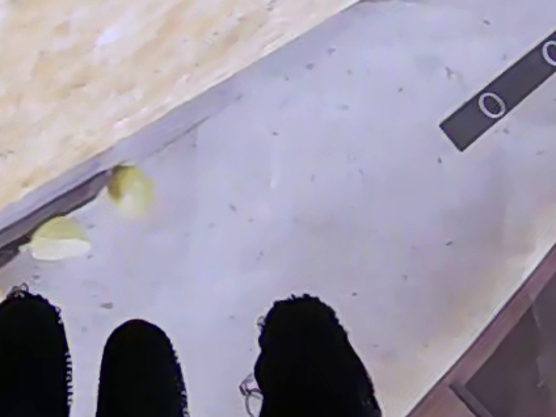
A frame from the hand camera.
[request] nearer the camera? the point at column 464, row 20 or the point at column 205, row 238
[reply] point at column 205, row 238
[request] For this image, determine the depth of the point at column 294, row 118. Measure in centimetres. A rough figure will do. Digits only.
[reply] 67
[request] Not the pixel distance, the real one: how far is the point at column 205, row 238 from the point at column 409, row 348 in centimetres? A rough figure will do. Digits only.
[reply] 19
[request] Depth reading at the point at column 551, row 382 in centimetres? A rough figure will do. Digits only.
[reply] 63
